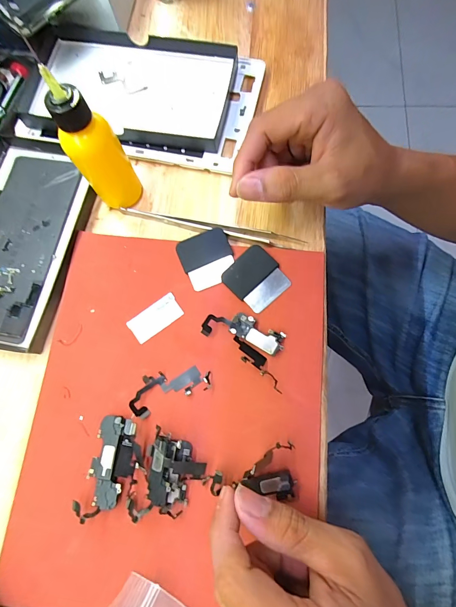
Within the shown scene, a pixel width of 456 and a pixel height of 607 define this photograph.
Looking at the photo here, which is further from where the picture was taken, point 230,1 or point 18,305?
point 230,1

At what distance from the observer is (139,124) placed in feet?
0.949

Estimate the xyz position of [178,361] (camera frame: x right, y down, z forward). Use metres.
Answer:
(-0.035, 0.041, 0.226)

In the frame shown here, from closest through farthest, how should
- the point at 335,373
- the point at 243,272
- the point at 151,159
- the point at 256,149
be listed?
1. the point at 256,149
2. the point at 243,272
3. the point at 151,159
4. the point at 335,373

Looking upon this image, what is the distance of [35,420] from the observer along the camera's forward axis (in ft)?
0.728

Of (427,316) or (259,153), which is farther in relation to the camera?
(427,316)

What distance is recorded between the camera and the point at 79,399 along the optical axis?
0.221 m

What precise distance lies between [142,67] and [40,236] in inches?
7.08

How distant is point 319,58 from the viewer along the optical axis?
11.53 inches

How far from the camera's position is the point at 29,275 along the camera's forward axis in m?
0.248

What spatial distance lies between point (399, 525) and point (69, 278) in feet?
1.226

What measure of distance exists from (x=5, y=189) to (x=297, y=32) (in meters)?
0.306

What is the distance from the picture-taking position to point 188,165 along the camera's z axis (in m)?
0.271

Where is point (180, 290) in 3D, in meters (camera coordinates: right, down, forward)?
(-0.036, -0.010, 0.238)

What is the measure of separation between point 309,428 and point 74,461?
0.160 m

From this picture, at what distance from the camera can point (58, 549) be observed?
0.197 metres

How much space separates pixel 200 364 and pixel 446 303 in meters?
0.325

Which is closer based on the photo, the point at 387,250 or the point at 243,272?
the point at 243,272

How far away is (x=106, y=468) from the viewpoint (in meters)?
0.200

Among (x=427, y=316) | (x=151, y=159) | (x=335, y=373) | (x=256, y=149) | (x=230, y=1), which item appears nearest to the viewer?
(x=256, y=149)

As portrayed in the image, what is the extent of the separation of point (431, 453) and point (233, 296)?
292 mm

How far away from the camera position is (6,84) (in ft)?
0.954

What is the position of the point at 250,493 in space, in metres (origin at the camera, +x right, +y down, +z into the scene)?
(0.012, 0.100, 0.165)
